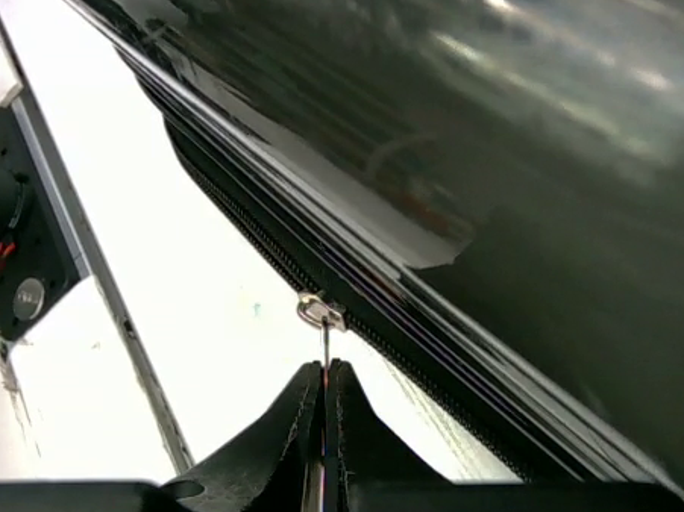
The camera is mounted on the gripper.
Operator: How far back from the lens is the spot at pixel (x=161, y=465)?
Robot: Approx. 32 cm.
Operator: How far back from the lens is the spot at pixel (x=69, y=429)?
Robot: Approx. 36 cm.
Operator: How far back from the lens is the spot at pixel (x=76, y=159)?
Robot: Approx. 44 cm.
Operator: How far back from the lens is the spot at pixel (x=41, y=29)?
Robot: Approx. 51 cm.
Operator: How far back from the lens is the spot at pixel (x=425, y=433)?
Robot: Approx. 26 cm.
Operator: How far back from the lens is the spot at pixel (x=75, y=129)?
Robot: Approx. 45 cm.
